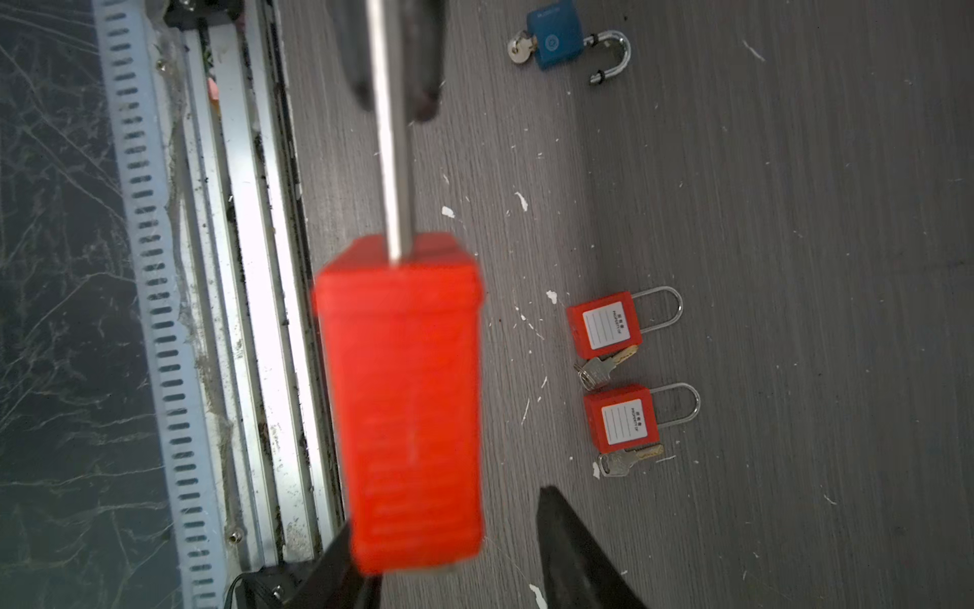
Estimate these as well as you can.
If the blue padlock at (556,34) were pushed straight away from the shackle at (392,158), which way would it move from the camera's view, right or left?
(A) right (B) left
=> A
When painting this scene from back to front, would the shackle at (392,158) be painted after the blue padlock at (556,34)?
(A) no (B) yes
=> B
A time-of-flight sensor at the camera times light round trips. Which gives the shorter round trip: the shackle at (392,158) or the blue padlock at (556,34)?
(A) the shackle (B) the blue padlock
=> A
After rotating the image a quarter turn to the left, would the shackle at (392,158) sit below or above the blue padlock at (556,34)?
(A) above (B) below
=> B
